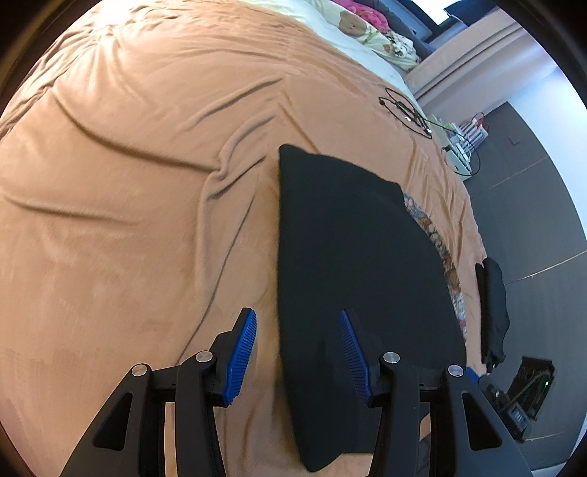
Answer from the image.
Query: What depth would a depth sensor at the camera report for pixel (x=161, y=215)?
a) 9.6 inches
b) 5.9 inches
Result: b)
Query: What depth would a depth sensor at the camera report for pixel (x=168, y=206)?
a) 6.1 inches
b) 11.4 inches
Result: a)
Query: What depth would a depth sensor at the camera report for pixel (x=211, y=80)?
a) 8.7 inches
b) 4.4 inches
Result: a)
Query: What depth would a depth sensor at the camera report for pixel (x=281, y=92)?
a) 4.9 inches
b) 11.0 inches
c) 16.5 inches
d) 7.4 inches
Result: b)
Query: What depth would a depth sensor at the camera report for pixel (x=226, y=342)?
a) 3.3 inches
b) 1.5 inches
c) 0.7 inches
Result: a)
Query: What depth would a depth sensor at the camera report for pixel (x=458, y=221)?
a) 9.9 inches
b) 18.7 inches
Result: b)
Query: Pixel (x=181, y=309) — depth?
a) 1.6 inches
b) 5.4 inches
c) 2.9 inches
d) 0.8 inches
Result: b)
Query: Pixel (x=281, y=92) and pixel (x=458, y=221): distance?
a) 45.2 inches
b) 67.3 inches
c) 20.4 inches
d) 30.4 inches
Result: c)
